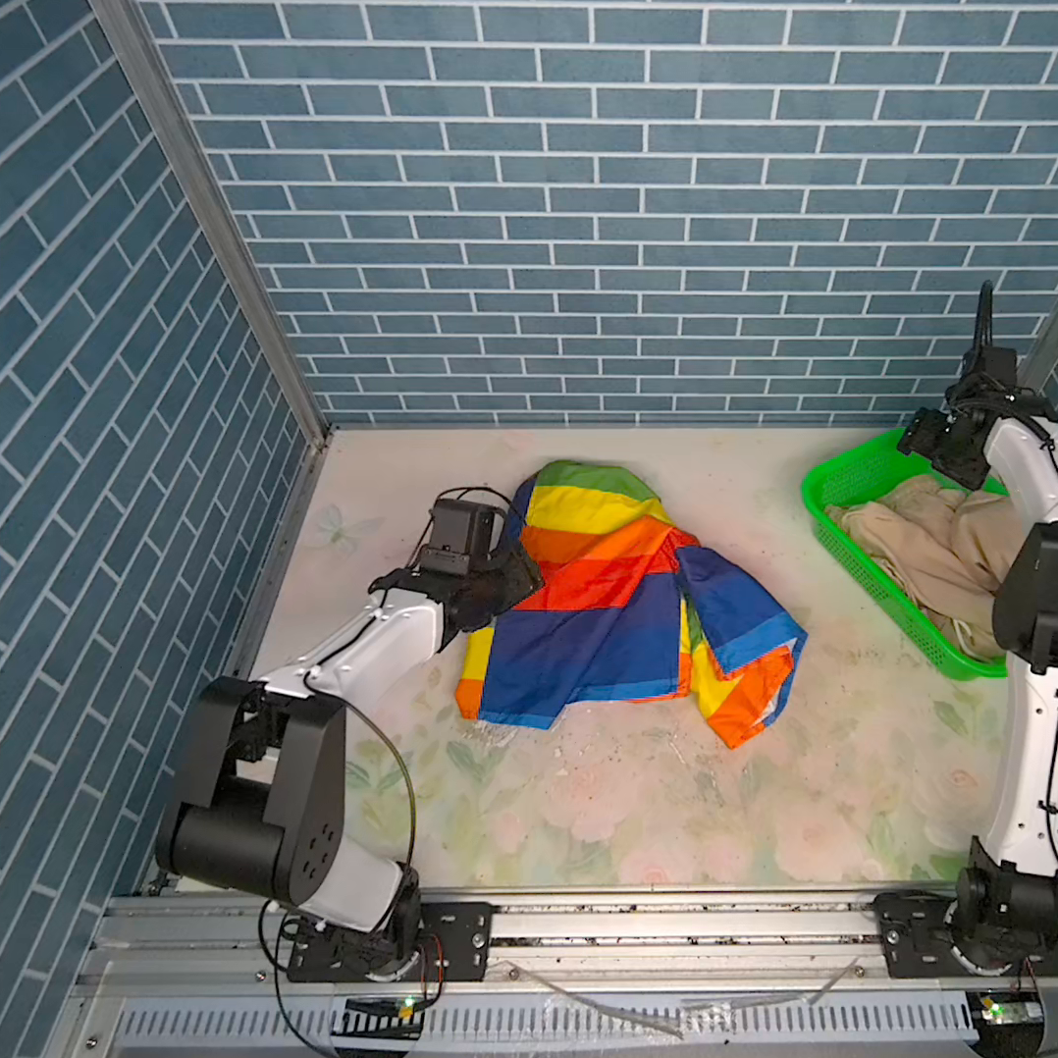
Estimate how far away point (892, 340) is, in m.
1.15
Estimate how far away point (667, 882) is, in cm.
79.4
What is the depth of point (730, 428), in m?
1.26
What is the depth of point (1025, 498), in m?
0.70
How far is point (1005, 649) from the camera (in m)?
0.66
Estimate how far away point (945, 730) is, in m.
0.91
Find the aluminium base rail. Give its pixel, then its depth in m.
(601, 946), 0.763 m
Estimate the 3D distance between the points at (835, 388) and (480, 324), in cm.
59.6
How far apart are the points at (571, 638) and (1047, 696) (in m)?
0.53
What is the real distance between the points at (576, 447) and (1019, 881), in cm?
84.9
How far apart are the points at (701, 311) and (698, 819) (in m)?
0.71
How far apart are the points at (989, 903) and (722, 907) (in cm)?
27.0
